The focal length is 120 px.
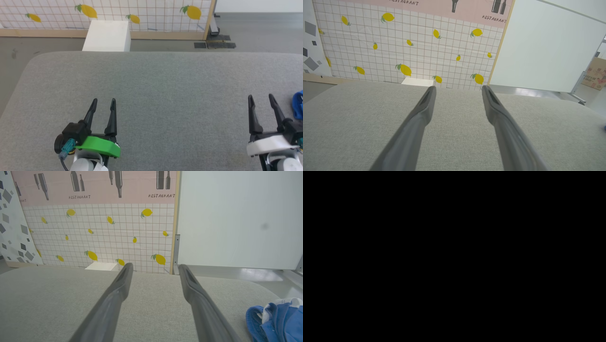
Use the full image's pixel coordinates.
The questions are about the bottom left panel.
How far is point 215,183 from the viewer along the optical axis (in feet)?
2.704

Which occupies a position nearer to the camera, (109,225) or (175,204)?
(175,204)

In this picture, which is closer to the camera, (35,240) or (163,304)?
(163,304)

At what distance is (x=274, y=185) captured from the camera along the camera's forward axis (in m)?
0.776

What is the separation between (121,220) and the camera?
862mm

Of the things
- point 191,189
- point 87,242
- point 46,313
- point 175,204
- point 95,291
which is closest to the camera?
point 46,313

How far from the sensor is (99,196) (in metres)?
0.816

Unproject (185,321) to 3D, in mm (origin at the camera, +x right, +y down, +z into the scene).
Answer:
(74, 141, 251)

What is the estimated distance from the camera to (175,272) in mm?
979

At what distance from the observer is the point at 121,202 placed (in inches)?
31.98

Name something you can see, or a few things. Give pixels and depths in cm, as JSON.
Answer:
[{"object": "garment", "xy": [276, 323], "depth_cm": 18.9}]

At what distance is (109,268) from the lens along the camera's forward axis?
0.931 m

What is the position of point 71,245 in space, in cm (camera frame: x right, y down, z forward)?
(-68.8, -9.1, 100.0)

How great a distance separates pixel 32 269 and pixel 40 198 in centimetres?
73.2

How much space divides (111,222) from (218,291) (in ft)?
2.658

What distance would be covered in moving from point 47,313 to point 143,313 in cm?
22.9

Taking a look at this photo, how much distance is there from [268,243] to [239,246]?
0.758 feet

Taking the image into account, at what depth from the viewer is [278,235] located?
89.3cm
